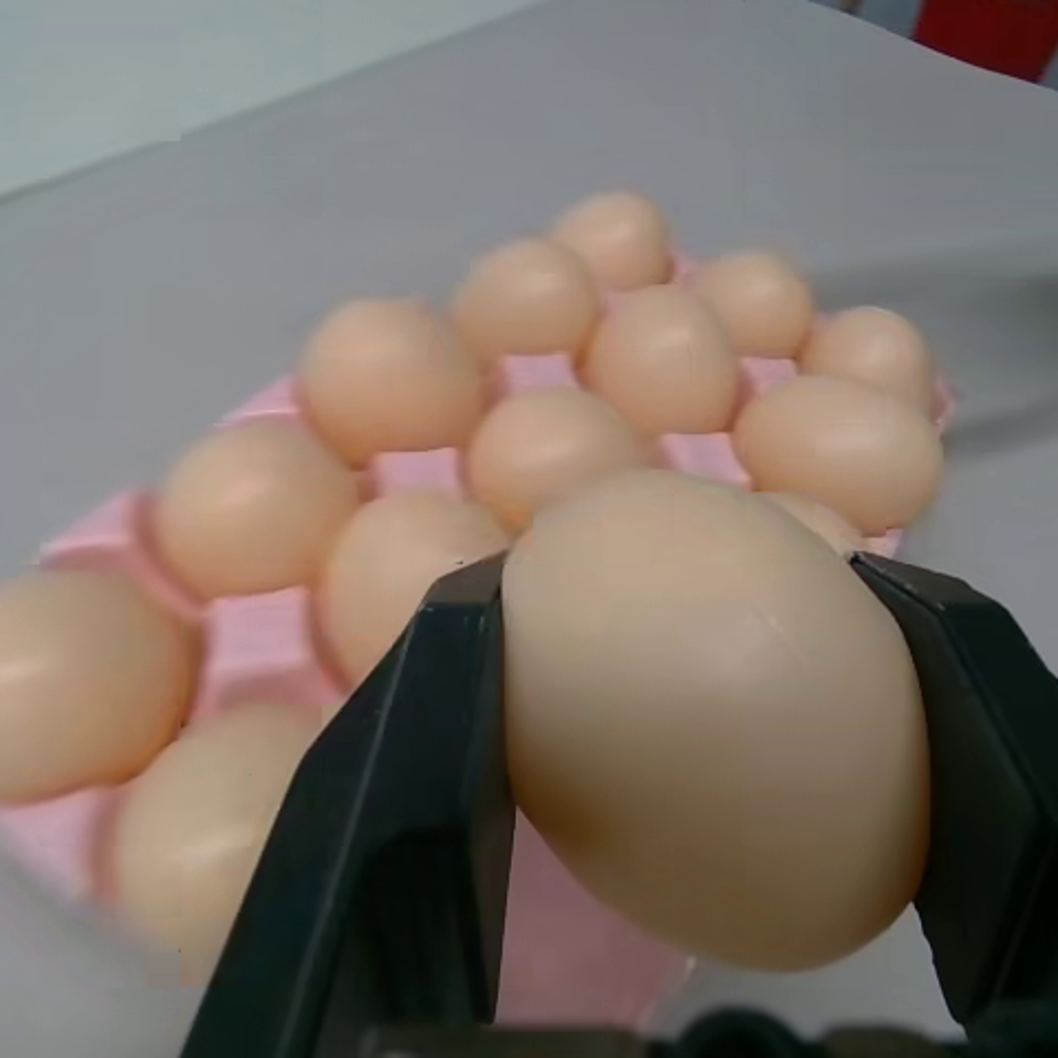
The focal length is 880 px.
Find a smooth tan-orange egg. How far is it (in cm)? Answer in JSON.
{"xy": [713, 710], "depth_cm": 7.1}
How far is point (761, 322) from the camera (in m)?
0.24
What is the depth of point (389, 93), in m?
0.40
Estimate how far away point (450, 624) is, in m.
0.08
